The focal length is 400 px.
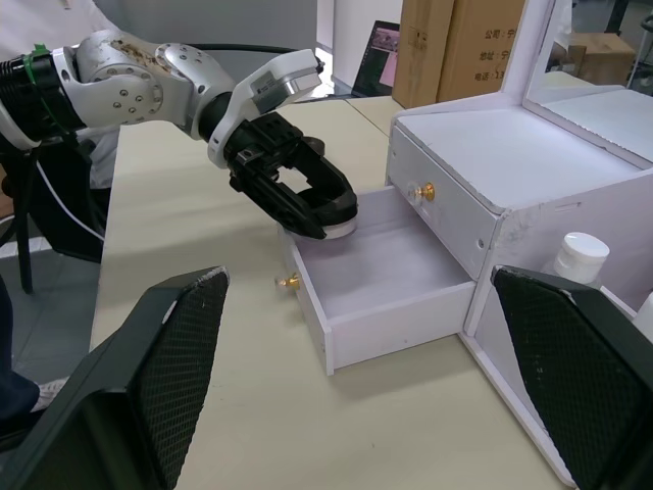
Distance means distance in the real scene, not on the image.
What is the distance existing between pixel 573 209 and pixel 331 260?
0.19 m

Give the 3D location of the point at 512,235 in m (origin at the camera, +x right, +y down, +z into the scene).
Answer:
(0.110, -0.003, 0.236)

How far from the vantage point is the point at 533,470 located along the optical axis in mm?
229

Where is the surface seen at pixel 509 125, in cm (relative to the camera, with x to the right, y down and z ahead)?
(15.3, -9.6, 33.3)

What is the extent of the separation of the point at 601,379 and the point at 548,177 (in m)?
0.22

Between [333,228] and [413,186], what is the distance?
0.07 m

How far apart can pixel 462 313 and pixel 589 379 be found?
226 millimetres

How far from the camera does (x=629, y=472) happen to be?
6.2 centimetres

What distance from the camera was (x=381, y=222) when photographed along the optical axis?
38.2cm

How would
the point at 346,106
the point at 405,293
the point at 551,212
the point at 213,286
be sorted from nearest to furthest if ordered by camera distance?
the point at 213,286, the point at 551,212, the point at 405,293, the point at 346,106

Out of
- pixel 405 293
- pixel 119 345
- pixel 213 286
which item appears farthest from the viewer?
pixel 405 293

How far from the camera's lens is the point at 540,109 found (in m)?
0.34

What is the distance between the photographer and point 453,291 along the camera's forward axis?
0.881ft

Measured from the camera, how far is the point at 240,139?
0.30 metres

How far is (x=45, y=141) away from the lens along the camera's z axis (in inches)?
12.08

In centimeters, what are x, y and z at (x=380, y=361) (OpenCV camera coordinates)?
(3.9, 8.7, 28.7)

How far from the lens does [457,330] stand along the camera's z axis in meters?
0.30

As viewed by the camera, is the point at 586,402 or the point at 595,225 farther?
the point at 595,225

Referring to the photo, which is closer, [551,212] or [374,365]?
[551,212]

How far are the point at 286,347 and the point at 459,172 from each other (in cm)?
17.3

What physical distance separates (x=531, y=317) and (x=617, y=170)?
0.23 metres

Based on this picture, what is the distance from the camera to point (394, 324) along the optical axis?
267mm
